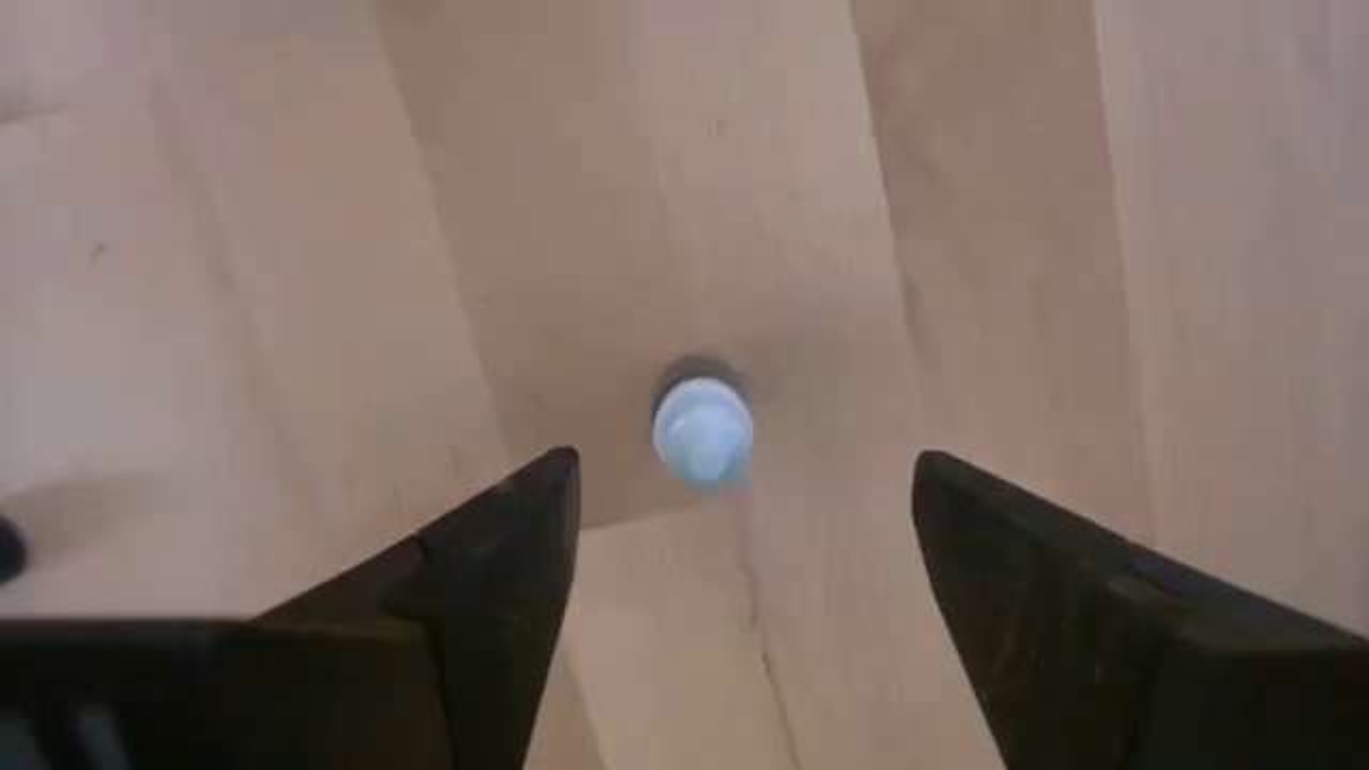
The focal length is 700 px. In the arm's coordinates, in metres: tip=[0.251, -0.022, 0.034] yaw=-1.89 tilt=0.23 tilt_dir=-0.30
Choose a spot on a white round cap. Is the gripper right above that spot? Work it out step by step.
White round cap: at (700, 430)
Going straight down, the gripper lands at: (743, 479)
Gap right in the picture ~ -0.007 m
Gap up in the picture ~ 0.009 m
Picture right, in the arm's axes = (cos(yaw), sin(yaw)) = (cos(-1.89), sin(-1.89)) = (-0.314, -0.949)
Picture up, in the arm's axes = (-sin(yaw), cos(yaw)) = (0.949, -0.314)
Move = gap right * picture right + gap up * picture up = -0.007 * (-0.314, -0.949) + 0.009 * (0.949, -0.314) = (0.011, 0.004) m
Goal = tip + move = (0.251, -0.022) + (0.011, 0.004) = (0.262, -0.018) m
Distance to move = sqrt(0.011**2 + 0.004**2) = 0.012 m
Lined up (within 0.02 m)? 0.012 < 0.02, so yes
